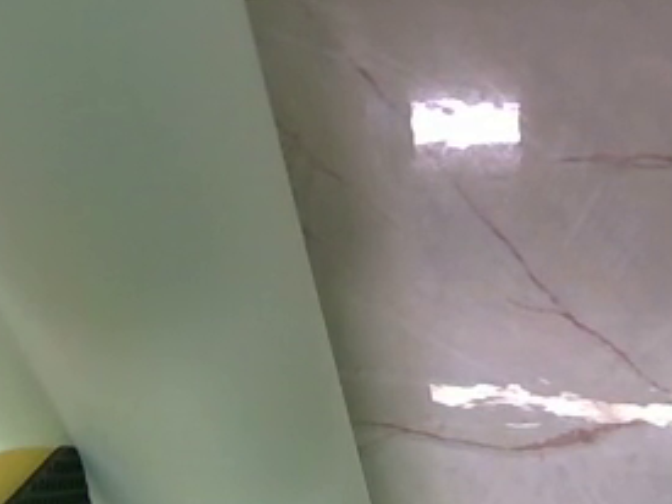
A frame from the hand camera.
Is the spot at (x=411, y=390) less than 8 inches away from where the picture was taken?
yes

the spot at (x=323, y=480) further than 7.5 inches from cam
no

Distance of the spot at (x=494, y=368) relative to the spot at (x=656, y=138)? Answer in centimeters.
Looks like 3 centimeters.

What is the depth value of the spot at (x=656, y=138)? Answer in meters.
Roughly 0.07 meters.

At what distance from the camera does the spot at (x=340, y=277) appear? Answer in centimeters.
I'd say 9 centimeters.

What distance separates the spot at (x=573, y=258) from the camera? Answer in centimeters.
The depth is 8 centimeters.

